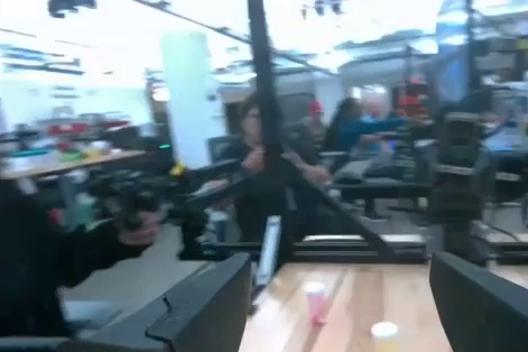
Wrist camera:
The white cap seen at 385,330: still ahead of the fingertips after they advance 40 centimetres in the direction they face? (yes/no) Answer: No.
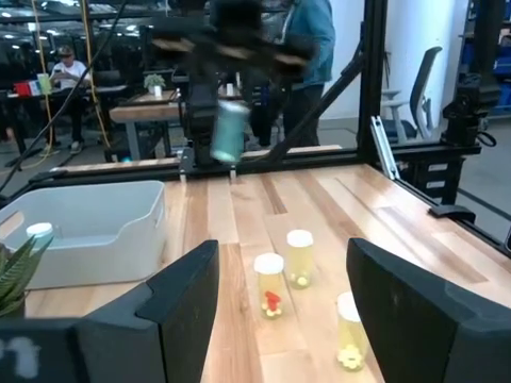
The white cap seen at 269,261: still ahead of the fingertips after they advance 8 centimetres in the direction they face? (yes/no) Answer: Yes.
